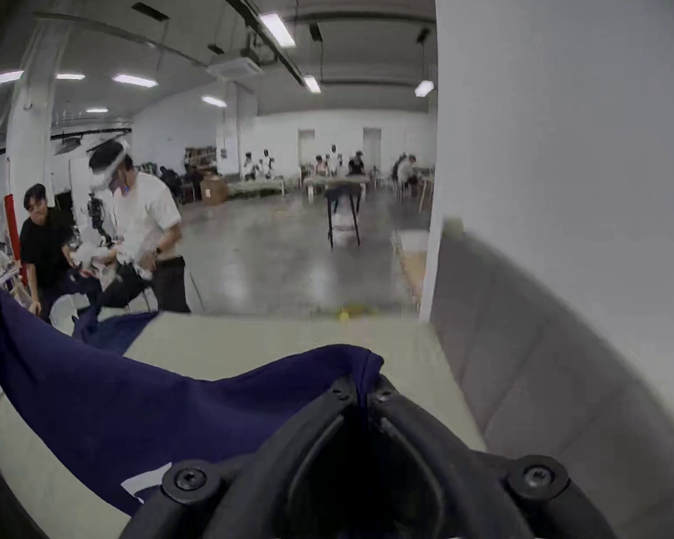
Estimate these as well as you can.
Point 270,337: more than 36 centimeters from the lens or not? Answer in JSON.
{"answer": true}

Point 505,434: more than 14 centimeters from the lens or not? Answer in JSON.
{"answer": true}

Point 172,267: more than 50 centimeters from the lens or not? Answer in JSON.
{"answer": true}

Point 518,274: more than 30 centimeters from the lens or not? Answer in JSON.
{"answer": true}

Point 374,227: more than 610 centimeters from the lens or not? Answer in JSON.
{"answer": false}

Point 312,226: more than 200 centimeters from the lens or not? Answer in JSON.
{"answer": true}

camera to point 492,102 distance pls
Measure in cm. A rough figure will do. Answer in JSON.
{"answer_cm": 51}

